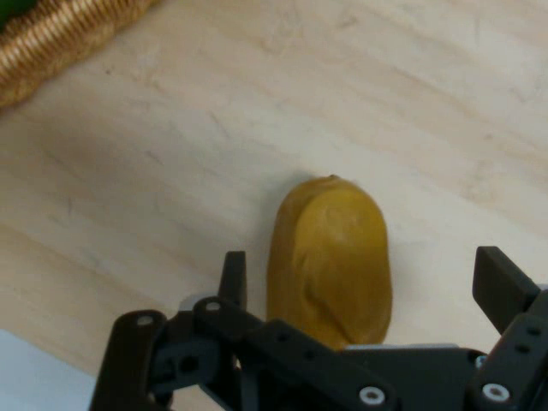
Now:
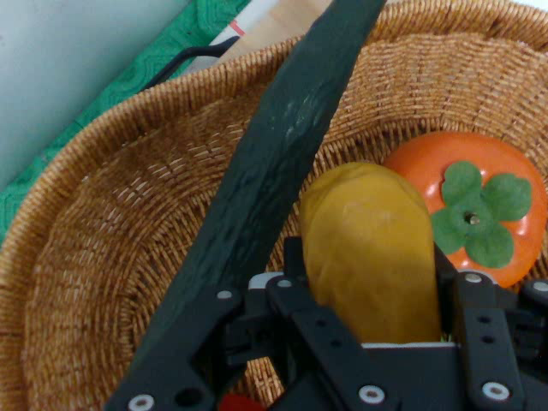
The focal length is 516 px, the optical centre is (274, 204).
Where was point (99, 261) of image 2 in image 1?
out of view
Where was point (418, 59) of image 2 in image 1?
out of view
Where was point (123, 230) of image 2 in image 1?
out of view
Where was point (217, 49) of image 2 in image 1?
out of view
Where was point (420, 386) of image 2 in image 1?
on the gripper
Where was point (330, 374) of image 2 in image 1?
on the gripper
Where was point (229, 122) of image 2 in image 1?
out of view
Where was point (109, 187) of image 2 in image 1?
out of view
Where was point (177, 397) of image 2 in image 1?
on the gripper
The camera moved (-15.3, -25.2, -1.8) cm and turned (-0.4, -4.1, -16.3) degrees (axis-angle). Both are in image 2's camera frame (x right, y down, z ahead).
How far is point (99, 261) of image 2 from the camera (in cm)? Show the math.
Same point in image 1: out of view, so can't triangulate
Depth by eye ≈ 30.1 cm
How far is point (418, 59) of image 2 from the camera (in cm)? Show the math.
Same point in image 1: out of view, so can't triangulate
Depth by eye ≈ 31.9 cm
